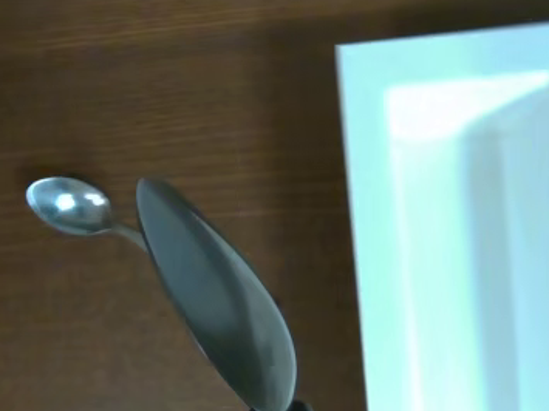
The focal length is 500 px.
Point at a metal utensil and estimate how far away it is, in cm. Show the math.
Location: (73, 207)
Endpoints: (82, 235), (91, 186)
Apparent span = sqrt((91 - 82)^2 + (235 - 186)^2) = 50 px
True span: about 2.6 cm
Distance from the camera = focal length * true span / apparent span = 500 * 2.6 / 50 = 26.0 cm
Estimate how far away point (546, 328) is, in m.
0.236
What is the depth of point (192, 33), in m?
0.267
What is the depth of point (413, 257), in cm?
25.5
